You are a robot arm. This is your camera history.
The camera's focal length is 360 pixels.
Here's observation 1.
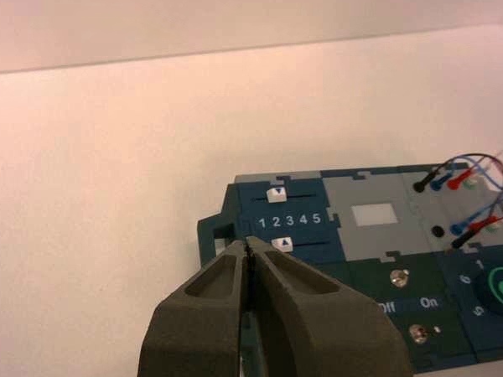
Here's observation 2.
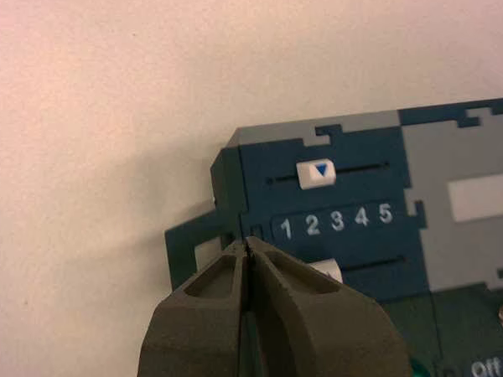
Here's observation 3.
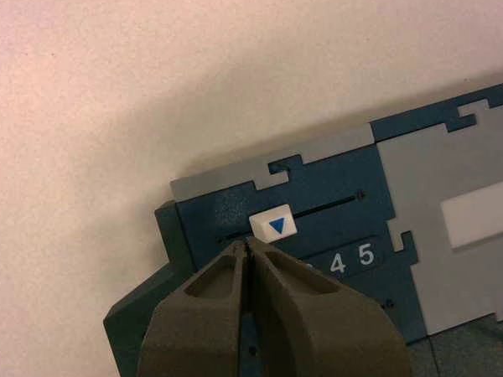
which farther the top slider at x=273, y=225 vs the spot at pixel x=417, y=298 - the spot at pixel x=417, y=298
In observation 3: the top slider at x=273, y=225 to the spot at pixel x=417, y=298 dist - 3.4 in
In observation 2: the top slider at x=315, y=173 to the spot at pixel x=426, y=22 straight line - 9.2 in
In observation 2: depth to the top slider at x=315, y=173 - 7.7 in
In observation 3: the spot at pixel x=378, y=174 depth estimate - 7.1 in
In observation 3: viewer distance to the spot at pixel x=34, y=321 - 9.1 in
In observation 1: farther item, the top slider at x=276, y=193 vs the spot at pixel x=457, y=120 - the spot at pixel x=457, y=120
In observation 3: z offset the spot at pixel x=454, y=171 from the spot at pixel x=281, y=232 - 1.0 in
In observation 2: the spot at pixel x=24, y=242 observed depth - 10.0 in
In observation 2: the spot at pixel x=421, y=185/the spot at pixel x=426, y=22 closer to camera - the spot at pixel x=421, y=185
